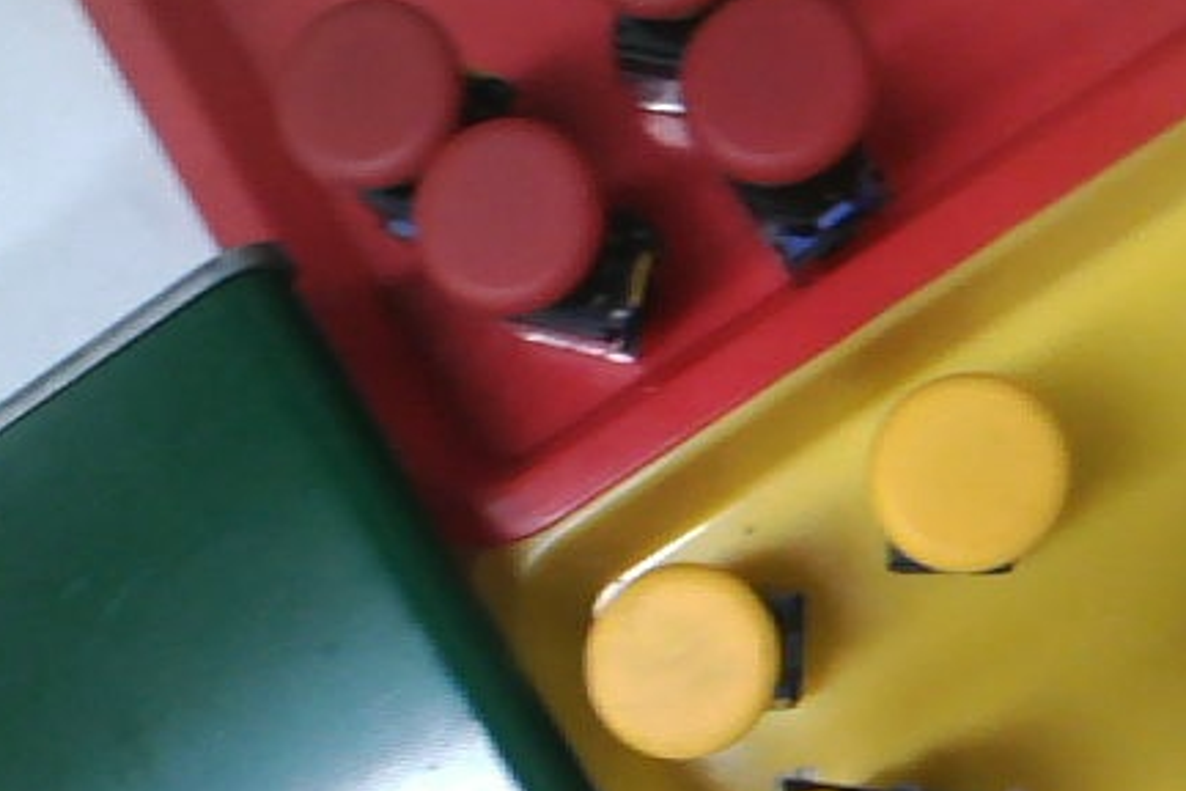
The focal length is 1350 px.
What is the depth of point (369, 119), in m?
0.27
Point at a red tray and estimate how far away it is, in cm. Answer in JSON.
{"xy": [1030, 56], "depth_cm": 33.2}
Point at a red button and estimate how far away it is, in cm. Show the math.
Location: (781, 78)
Edges: (689, 114), (867, 55)
Apparent size = sqrt((867 - 689)^2 + (114 - 55)^2) = 188 px
Actual size: about 3.6 cm
Depth = focal length * actual size / apparent size = 1350 * 3.6 / 188 = 25.9 cm
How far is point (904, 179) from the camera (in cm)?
33.4
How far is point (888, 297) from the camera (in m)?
0.30
